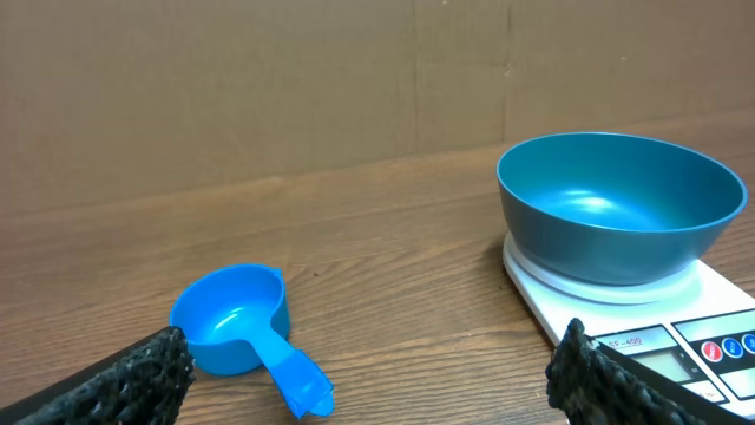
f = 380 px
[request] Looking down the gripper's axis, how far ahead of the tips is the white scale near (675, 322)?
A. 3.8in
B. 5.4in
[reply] B
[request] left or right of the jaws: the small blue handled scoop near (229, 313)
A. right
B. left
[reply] B
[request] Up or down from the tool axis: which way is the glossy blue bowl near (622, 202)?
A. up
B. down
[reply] B
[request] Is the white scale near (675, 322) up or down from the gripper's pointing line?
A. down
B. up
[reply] A
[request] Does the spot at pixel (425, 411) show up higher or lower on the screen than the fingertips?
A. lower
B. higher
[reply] A
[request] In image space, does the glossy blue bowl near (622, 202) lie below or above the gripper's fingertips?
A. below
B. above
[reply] B
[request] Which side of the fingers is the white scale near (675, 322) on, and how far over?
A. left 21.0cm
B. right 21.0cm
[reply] B
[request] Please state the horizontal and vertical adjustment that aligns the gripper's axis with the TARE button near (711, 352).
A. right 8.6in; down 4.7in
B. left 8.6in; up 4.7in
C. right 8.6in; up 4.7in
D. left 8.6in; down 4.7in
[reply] A
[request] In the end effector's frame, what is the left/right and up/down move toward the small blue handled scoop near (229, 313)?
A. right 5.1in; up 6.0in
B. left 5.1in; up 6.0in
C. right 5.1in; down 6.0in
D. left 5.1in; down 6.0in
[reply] D
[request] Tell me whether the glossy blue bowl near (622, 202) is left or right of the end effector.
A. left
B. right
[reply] B
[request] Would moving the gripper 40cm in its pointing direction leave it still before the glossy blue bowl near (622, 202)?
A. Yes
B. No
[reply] B
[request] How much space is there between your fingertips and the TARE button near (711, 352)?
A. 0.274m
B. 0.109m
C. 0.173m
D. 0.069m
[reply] A
